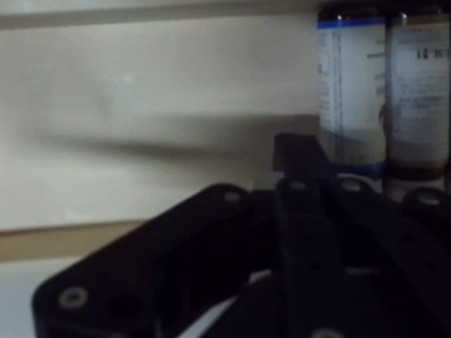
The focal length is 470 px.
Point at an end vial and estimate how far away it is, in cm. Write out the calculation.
Pixel: (350, 85)
Edge pixels: (320, 91), (384, 89)
Span in pixels = sqrt((384 - 320)^2 + (91 - 89)^2) = 64 px
Real span: about 2.2 cm
Distance = focal length * real span / span in pixels = 470 * 2.2 / 64 = 16.2 cm
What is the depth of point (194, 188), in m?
0.19
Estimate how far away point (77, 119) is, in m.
0.18
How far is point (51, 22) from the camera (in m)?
0.17
